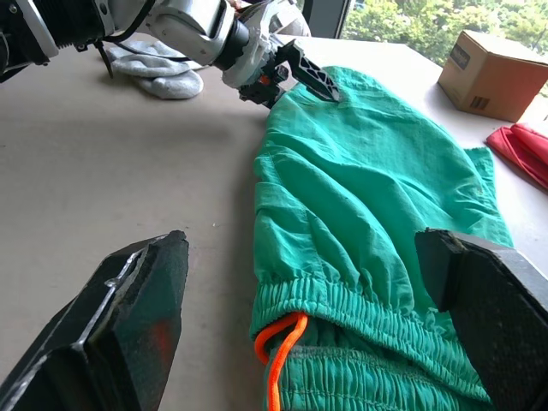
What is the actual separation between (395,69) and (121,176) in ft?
1.843

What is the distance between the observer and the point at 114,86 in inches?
15.65

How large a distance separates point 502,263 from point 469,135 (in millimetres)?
481

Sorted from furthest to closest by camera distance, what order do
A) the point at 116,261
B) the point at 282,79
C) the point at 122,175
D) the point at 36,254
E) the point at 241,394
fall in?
the point at 282,79
the point at 122,175
the point at 36,254
the point at 241,394
the point at 116,261

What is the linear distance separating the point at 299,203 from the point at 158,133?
0.176 m

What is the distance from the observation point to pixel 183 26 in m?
0.288

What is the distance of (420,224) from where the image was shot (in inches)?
9.78

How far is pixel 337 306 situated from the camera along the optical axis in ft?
0.576

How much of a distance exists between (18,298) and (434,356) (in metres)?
0.231

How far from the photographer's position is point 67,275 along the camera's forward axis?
0.203 m

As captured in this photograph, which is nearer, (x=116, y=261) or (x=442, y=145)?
(x=116, y=261)

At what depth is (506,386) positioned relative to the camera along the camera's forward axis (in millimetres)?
66

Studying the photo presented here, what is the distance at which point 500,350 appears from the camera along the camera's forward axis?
0.068 meters

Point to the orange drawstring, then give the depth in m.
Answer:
[281,353], 0.154 m

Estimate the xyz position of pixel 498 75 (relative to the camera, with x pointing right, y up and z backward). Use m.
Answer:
(0.333, 0.193, -0.489)

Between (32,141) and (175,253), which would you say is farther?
(32,141)

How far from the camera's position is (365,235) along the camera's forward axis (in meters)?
0.222

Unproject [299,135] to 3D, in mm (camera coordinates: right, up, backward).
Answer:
(24, 67, -322)
